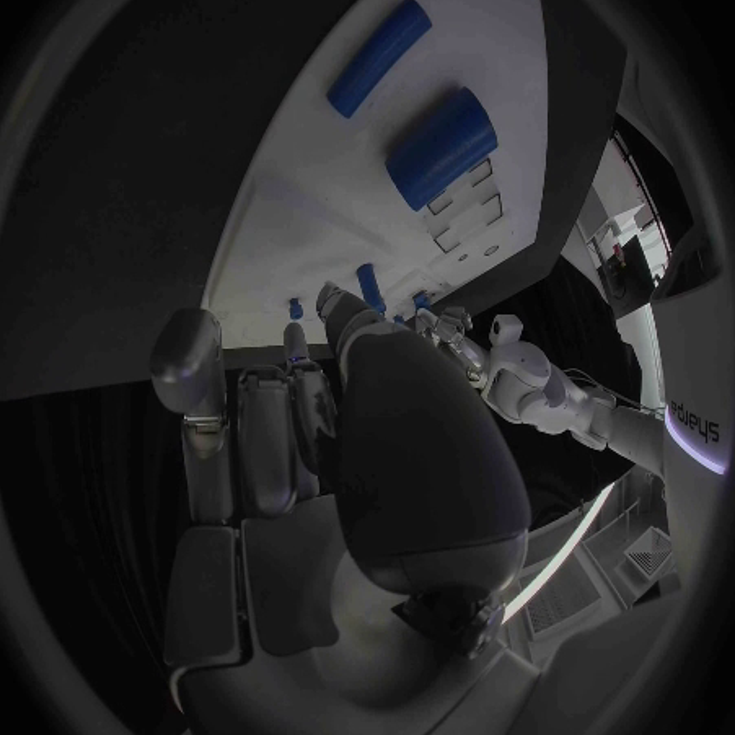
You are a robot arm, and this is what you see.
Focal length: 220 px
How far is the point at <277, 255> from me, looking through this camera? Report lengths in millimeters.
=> 135mm
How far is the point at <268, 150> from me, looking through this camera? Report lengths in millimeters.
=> 80mm
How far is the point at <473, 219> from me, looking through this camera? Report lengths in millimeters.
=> 165mm
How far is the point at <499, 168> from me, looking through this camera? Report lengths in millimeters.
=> 133mm
